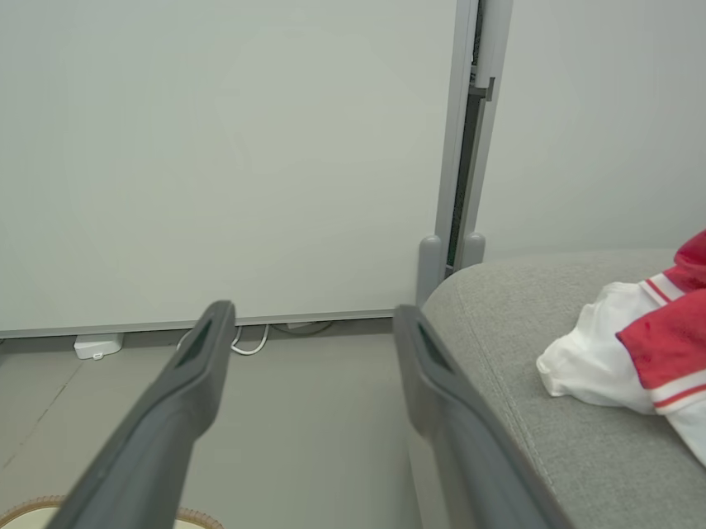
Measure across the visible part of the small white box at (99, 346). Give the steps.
Real span ≈ 9.8 cm
Endpoints: (74, 348), (121, 345)
Span in the image = √((121 - 74)² + (348 - 345)²) = 47 px
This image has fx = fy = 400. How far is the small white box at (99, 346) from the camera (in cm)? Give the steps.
Distance = focal length × real span / span in the image = 400 × 9.8 / 47 = 83.4 cm
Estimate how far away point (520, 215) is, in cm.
72.4
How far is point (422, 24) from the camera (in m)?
0.562
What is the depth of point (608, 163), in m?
0.664
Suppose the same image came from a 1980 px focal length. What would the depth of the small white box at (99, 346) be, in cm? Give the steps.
Distance = focal length × real span / span in the image = 1980 × 9.8 / 47 = 412.9 cm
